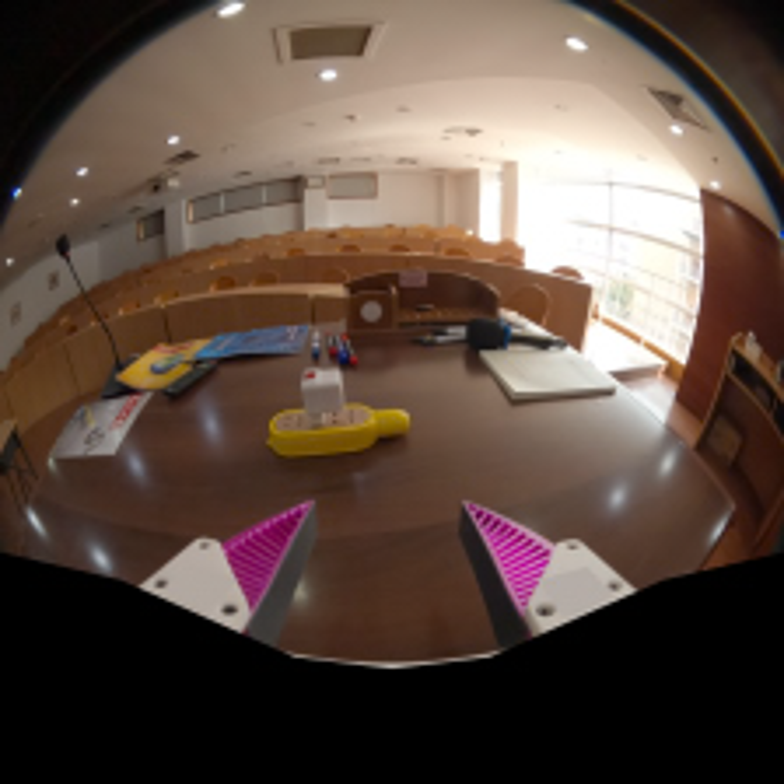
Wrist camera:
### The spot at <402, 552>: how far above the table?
~0 millimetres.

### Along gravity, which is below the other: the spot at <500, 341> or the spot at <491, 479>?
The spot at <491, 479>.

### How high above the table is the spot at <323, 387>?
~88 millimetres.

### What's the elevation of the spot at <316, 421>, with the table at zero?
~40 millimetres.

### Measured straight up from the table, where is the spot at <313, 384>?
~92 millimetres.

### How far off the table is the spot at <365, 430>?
~27 millimetres.

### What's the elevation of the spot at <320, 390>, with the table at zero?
~85 millimetres.

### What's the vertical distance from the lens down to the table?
~258 millimetres.

